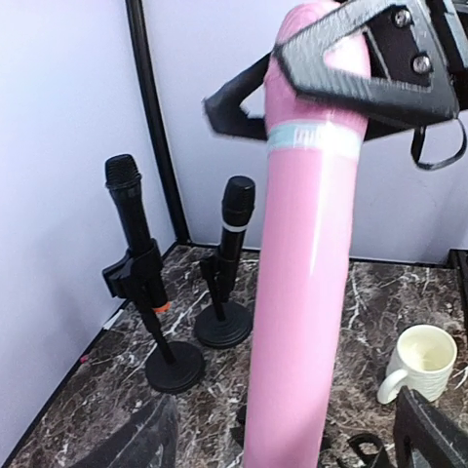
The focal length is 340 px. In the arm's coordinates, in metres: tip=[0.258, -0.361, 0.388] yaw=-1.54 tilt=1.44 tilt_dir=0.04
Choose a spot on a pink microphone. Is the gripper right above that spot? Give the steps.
Pink microphone: at (316, 138)
Where the gripper would land: (293, 452)
Offset right in the picture ≈ 0.016 m
Offset up in the picture ≈ 0.061 m
Picture right, in the arm's axes = (cos(yaw), sin(yaw)) = (cos(-1.54), sin(-1.54)) = (0.031, -1.000)
Picture up, in the arm's axes = (-sin(yaw), cos(yaw)) = (1.000, 0.031)
Move = offset right × picture right + offset up × picture up = 0.016 × (0.031, -1.000) + 0.061 × (1.000, 0.031) = (0.061, -0.014) m
Target = tip + move = (0.258, -0.361) + (0.061, -0.014) = (0.319, -0.375) m
Distance to move = √(0.061² + (-0.014)²) = 0.063 m
Lined up (within 0.02 m)? 0.063 ≥ 0.02, so no
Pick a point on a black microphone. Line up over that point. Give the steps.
Black microphone: at (238, 202)
Where the gripper would land: (293, 452)
Offset right in the picture ≈ -0.066 m
Offset up in the picture ≈ 0.340 m
Picture right, in the arm's axes = (cos(yaw), sin(yaw)) = (cos(-1.54), sin(-1.54)) = (0.031, -1.000)
Picture up, in the arm's axes = (-sin(yaw), cos(yaw)) = (1.000, 0.031)
Move = offset right × picture right + offset up × picture up = -0.066 × (0.031, -1.000) + 0.340 × (1.000, 0.031) = (0.338, 0.077) m
Target = tip + move = (0.258, -0.361) + (0.338, 0.077) = (0.596, -0.284) m
Distance to move = √(0.338² + 0.077²) = 0.347 m
Lined up to begin with (within 0.02 m)? 0.347 ≥ 0.02, so no
